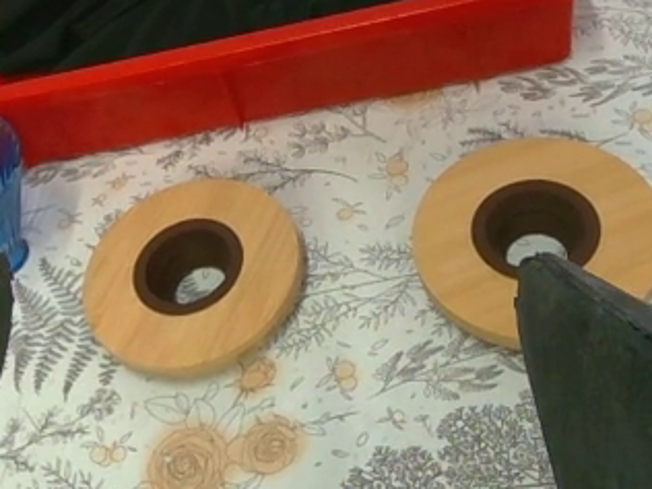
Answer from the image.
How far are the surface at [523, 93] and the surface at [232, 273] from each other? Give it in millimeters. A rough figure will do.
That's roughly 207 millimeters.

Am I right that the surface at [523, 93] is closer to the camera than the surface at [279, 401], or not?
No.

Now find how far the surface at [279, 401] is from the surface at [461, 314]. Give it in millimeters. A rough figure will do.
Around 99 millimeters.

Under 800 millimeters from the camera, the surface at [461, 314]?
Yes.

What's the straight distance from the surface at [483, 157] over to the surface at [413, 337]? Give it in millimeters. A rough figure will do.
About 103 millimeters apart.

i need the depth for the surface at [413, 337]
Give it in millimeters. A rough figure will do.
454 millimeters, roughly.

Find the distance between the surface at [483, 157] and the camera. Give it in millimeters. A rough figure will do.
The camera is 478 millimeters from the surface at [483, 157].

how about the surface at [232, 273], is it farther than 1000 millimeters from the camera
No.

